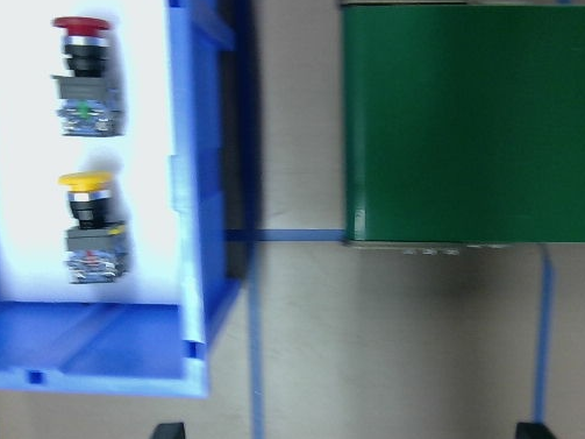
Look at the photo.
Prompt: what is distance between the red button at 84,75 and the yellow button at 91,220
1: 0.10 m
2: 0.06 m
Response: 1

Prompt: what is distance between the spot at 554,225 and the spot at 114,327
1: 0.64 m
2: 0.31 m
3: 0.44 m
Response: 2

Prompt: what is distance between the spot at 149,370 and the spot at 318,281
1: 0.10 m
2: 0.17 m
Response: 2

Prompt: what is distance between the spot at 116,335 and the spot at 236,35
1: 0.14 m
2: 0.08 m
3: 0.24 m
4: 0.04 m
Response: 3

